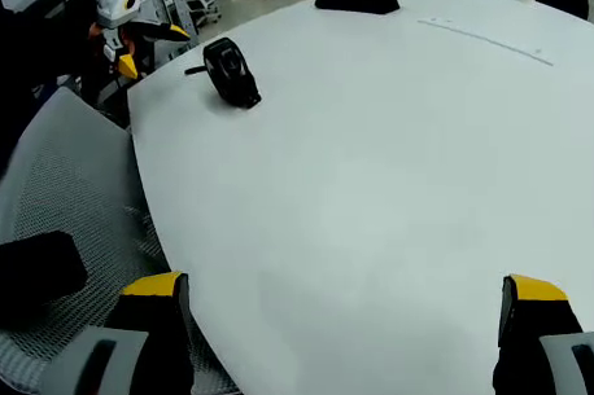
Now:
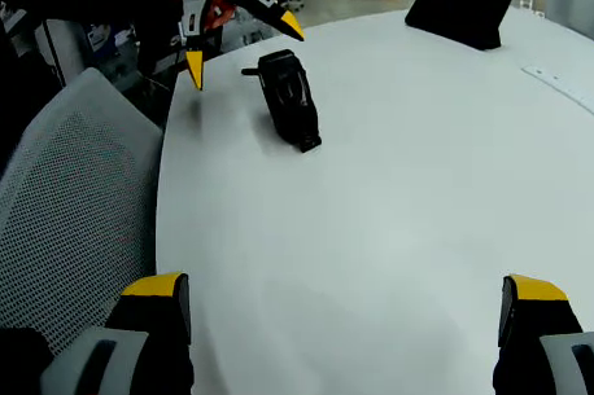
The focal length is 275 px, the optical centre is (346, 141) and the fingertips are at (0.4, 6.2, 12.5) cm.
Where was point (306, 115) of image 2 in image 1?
[247, 82]
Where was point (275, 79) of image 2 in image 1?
[219, 57]
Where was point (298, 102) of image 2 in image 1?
[239, 73]
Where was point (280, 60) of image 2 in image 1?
[220, 44]
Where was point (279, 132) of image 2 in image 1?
[227, 100]
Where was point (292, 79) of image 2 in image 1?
[232, 55]
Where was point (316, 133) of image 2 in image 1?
[256, 93]
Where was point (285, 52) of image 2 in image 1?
[223, 39]
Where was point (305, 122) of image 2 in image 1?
[247, 88]
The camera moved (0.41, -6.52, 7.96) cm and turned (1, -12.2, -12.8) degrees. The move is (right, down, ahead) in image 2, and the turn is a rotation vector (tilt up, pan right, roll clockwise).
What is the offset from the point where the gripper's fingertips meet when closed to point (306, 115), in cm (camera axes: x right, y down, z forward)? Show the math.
In image 1: (247, 82)
Lens distortion: too large to triangulate
Estimated depth ≈ 28.6 cm
Right of the camera = (x - centre x) · depth / focal length = (306 - 346) · 28.6 / 275 = -4.2 cm
Down from the camera = (y - centre y) · depth / focal length = (115 - 141) · 28.6 / 275 = -2.7 cm
Offset = (right, down, depth) - fingertips = (-4.2, -2.7, 28.6) - (0.4, 6.2, 12.5) = (-4.6, -8.9, 16.1) cm
Between the fingers? no
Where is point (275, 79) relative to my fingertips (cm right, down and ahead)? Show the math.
In image 1: (219, 57)
Lens distortion: too large to triangulate
Estimated depth ≈ 27.8 cm
Right of the camera ≈ -7.4 cm
Down from the camera ≈ -6.5 cm
Offset = (right, down, depth) - fingertips = (-7.4, -6.5, 27.8) - (0.4, 6.2, 12.5) = (-7.8, -12.7, 15.3) cm
Between the fingers? no
